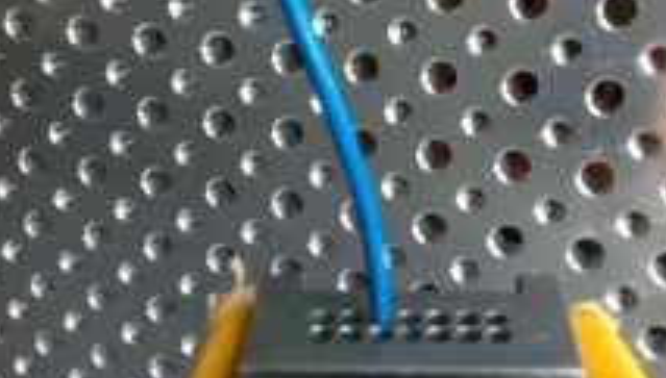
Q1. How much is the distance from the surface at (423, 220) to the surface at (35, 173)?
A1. 11.8 cm

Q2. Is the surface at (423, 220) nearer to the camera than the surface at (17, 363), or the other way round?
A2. the surface at (423, 220)

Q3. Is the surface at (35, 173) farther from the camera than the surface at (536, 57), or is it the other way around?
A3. the surface at (35, 173)

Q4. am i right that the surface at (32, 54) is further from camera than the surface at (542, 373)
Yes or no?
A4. yes

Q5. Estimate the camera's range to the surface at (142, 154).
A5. 26.7 cm

